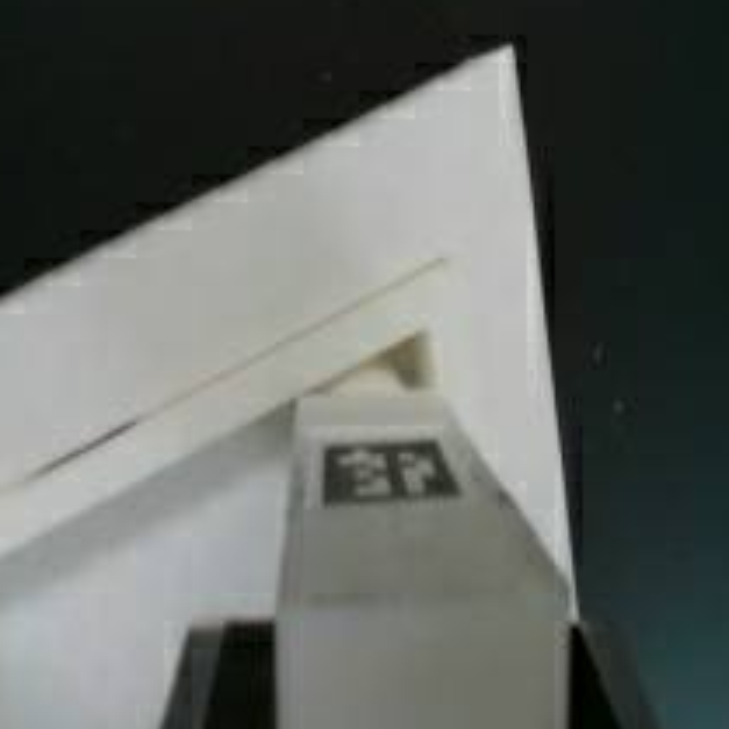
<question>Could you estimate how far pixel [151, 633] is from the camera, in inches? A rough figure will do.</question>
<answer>roughly 6 inches</answer>
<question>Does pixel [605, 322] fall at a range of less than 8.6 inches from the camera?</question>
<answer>yes</answer>
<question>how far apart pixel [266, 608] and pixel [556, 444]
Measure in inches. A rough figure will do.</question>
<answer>roughly 3 inches</answer>
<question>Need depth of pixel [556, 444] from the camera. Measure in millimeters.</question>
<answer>roughly 130 millimeters</answer>
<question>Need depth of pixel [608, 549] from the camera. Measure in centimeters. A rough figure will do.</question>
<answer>roughly 17 centimeters</answer>
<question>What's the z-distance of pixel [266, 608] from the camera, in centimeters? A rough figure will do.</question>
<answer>roughly 15 centimeters</answer>
